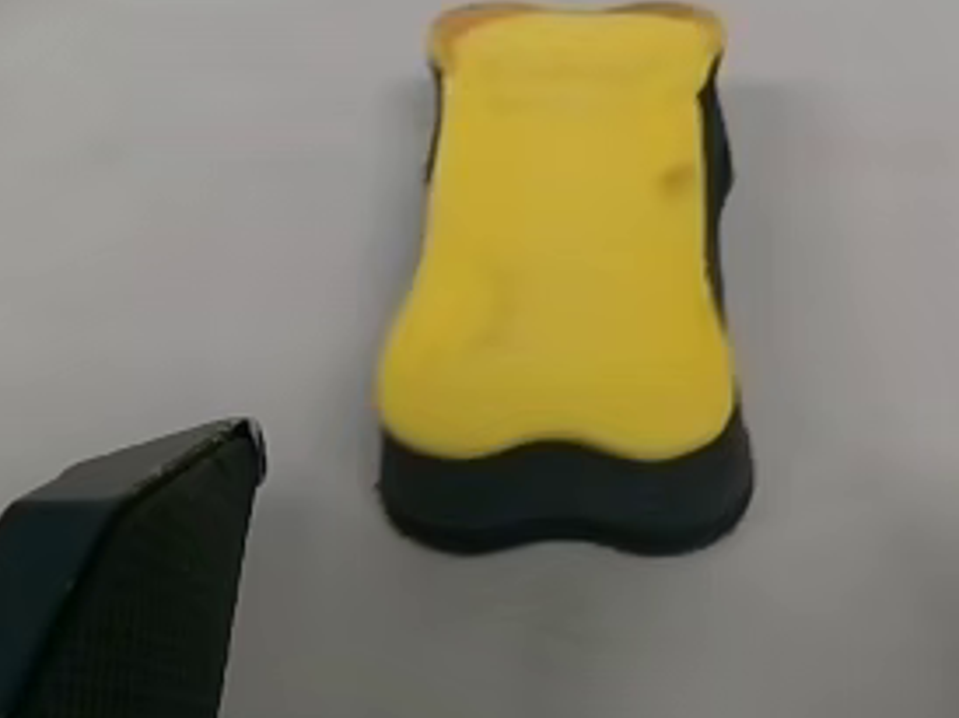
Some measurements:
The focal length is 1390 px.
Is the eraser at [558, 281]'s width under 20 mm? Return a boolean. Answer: false
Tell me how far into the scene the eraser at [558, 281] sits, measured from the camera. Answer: Relative to the camera, the eraser at [558, 281] sits at a depth of 137 mm.
